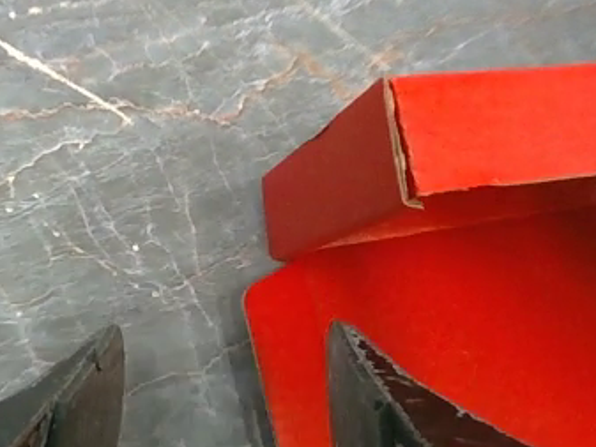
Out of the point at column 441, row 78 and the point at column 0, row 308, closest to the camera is the point at column 441, row 78.
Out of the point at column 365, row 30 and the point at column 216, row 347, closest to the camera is the point at column 216, row 347.
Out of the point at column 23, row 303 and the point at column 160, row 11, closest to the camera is the point at column 23, row 303.
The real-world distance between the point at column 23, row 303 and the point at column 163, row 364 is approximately 4 cm.
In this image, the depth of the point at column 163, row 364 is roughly 18 cm.
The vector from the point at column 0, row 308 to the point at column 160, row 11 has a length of 11 cm.
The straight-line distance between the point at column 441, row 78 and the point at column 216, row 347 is 9 cm.
